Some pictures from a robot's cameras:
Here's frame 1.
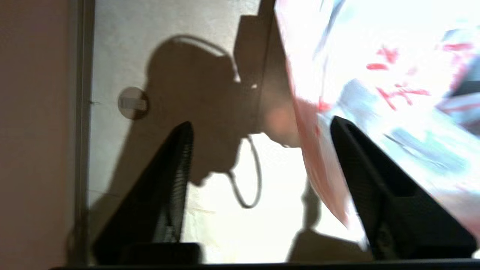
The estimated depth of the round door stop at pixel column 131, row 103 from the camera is 0.458 meters.
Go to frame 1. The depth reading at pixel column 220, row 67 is 0.430 meters.
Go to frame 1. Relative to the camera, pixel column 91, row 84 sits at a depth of 0.463 meters.
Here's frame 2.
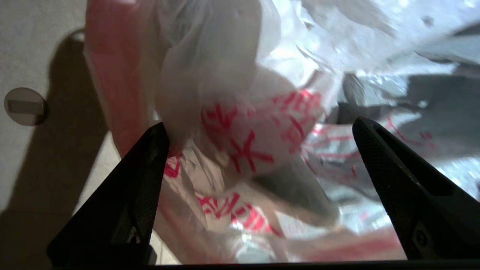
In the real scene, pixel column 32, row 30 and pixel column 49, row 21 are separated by 0.031 meters, point to point.
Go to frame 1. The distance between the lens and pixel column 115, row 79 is 0.455 meters.
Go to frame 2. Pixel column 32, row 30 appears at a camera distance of 0.361 meters.
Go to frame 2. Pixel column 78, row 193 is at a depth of 0.423 meters.
